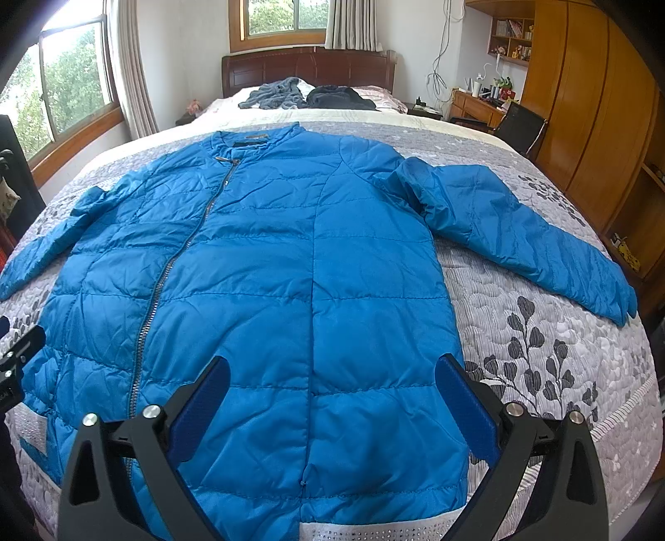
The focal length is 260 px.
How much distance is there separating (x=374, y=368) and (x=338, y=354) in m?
0.02

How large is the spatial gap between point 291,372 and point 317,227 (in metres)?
0.14

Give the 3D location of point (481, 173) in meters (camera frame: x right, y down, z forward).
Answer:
(0.203, -0.151, 0.281)

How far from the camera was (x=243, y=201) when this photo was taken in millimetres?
274

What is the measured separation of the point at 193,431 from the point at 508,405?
106 mm

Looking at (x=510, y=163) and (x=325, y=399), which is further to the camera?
(x=510, y=163)

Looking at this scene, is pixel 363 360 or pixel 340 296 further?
pixel 340 296

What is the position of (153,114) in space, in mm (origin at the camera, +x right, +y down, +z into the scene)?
(-1551, -1472, 1429)

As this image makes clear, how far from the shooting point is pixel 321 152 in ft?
1.14

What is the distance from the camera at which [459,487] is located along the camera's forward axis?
0.10 meters

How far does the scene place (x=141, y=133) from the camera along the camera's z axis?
1383 millimetres

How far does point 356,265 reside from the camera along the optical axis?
0.670 feet

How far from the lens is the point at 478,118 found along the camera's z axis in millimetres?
1745

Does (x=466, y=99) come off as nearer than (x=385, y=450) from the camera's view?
No

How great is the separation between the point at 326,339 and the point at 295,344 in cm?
2.0

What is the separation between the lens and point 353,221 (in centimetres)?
24.4

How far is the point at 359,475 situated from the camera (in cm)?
11.3
